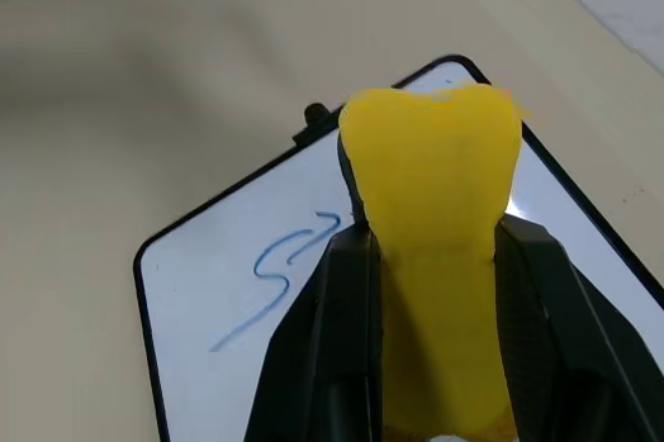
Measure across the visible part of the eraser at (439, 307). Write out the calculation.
Real size ≈ 6.5 cm
Endpoints: (428, 93), (446, 435)
Size in pixels = √((446 − 428)² + (435 − 93)²) = 342 px
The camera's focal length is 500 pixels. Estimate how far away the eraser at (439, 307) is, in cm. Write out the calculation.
Distance from the camera = focal length × real size ÷ size in pixels = 500 × 6.5 ÷ 342 = 9.5 cm
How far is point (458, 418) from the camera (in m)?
0.094
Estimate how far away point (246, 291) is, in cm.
23.1
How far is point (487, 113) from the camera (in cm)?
9.4
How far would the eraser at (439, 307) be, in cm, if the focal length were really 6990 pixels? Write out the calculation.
Distance from the camera = focal length × real size ÷ size in pixels = 6990 × 6.5 ÷ 342 = 132.9 cm
